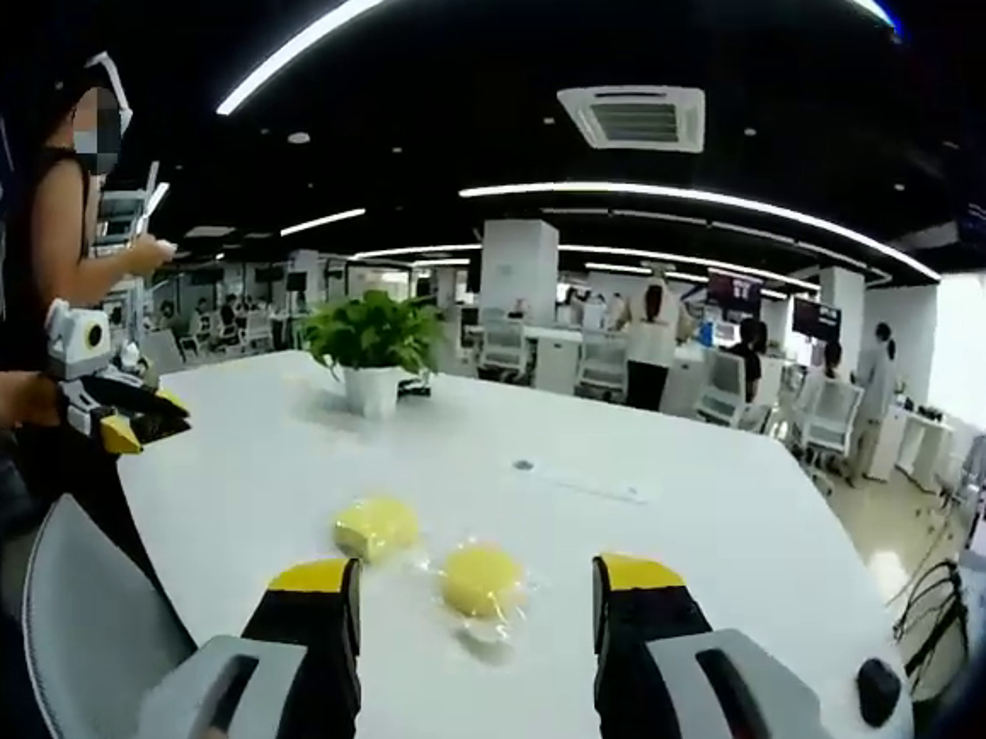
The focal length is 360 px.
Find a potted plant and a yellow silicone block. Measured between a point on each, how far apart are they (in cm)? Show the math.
Potted plant: pixel (375, 336), depth: about 79.1 cm
Yellow silicone block: pixel (378, 527), depth: about 40.0 cm
Offset across the image: about 31.8 cm
Depth offset = 79.1 - 40.0 = 39.1 cm
Distance = sqrt(offset across the image^2 + depth offset^2) = sqrt(31.8^2 + 39.1^2) = 50.4 cm
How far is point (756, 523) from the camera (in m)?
0.45
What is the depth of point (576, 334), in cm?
334.3
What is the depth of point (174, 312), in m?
4.50
